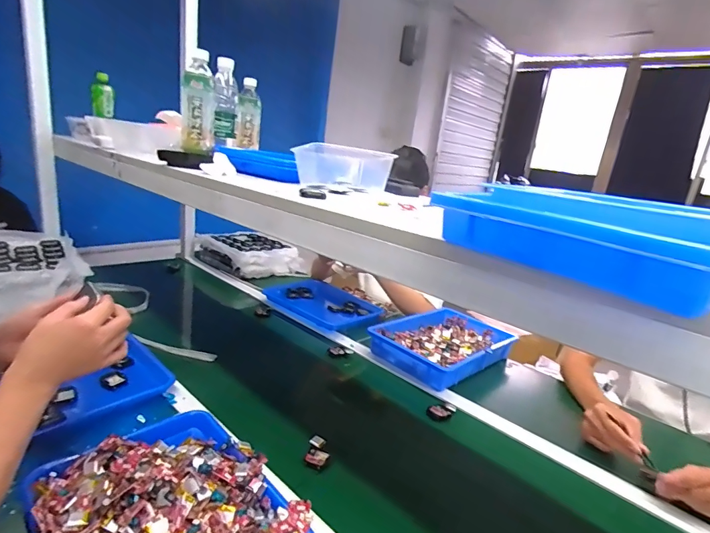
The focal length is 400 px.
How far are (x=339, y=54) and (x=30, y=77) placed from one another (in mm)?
1623

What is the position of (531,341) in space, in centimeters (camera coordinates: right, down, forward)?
(85.4, 36.1, 194.3)

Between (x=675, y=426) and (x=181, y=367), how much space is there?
1.07 m

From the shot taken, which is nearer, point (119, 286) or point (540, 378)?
point (540, 378)

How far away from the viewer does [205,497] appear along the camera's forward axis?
477 mm

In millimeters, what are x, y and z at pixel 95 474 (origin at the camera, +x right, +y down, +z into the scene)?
(-337, 270, 522)

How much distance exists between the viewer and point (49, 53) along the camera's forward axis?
1050 mm

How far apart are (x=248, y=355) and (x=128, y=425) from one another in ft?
1.02

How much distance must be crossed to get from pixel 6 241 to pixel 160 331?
0.65 metres

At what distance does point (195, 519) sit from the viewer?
0.45 metres

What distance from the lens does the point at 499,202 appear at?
32.9 centimetres

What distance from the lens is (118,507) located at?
1.500 ft

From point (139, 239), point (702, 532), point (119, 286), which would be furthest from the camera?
point (139, 239)

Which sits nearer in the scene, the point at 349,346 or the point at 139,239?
the point at 349,346

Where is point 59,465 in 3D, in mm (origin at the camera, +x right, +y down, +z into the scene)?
(-397, 266, 539)

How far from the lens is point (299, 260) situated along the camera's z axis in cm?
147.7

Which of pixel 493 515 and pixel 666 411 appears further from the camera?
pixel 666 411

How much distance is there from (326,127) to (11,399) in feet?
7.42

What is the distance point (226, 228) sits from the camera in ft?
5.46

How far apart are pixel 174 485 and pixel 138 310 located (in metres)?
0.70

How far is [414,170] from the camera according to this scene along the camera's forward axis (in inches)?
47.83

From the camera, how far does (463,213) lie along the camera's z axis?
33.2cm

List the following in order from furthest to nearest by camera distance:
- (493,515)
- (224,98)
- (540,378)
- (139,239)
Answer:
(139,239) > (540,378) > (224,98) > (493,515)
